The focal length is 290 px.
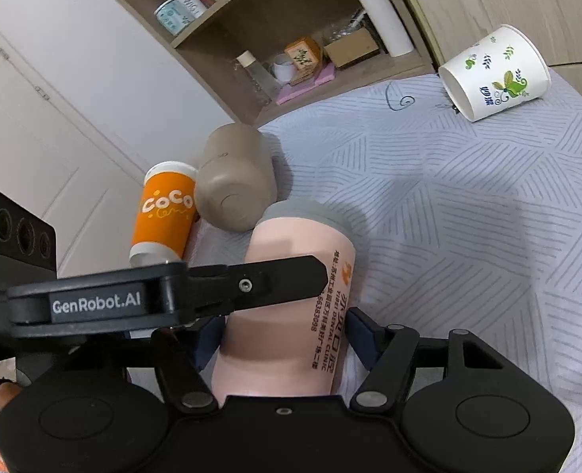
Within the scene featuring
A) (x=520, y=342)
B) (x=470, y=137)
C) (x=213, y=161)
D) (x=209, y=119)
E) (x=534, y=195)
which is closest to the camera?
(x=520, y=342)

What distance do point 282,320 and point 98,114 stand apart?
1519mm

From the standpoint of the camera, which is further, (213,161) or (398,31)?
(398,31)

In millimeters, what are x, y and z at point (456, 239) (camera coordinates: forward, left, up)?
(153, -96, -1)

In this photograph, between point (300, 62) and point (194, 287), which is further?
point (300, 62)

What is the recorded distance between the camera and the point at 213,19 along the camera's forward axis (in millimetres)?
560

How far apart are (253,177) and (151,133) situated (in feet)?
4.088

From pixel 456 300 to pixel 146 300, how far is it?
13.9 centimetres

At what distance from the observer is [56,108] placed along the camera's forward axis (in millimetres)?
974

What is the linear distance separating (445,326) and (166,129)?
53.41 inches

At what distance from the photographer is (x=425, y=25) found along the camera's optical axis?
379 millimetres

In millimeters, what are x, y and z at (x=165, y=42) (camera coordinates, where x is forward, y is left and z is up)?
(537, 288, 458)

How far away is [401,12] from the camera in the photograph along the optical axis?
435mm

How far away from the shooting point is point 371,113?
0.926 feet

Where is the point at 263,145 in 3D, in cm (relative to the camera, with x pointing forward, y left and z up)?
(28.6, 2.7, 9.1)

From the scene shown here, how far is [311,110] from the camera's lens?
0.326m

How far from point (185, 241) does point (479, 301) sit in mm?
304

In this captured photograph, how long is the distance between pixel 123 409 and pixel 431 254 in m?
0.162

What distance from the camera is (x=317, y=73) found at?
0.661 meters

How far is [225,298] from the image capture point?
96 mm

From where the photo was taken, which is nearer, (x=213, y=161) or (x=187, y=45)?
(x=213, y=161)

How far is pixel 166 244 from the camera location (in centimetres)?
29.9

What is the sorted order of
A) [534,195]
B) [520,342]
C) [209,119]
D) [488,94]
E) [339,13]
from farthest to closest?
[209,119], [339,13], [488,94], [534,195], [520,342]
